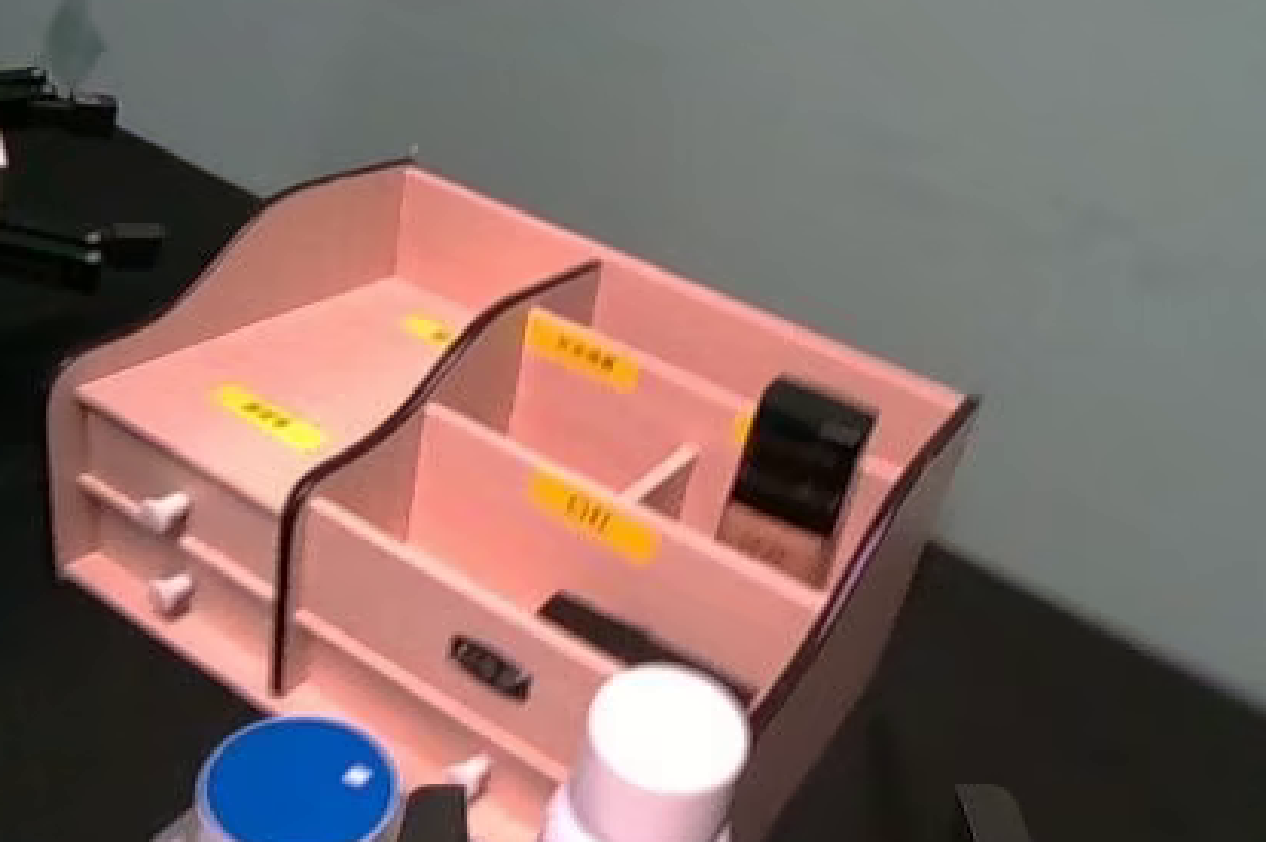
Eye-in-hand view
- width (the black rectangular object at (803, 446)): 0.036 m
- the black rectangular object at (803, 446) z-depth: 0.387 m
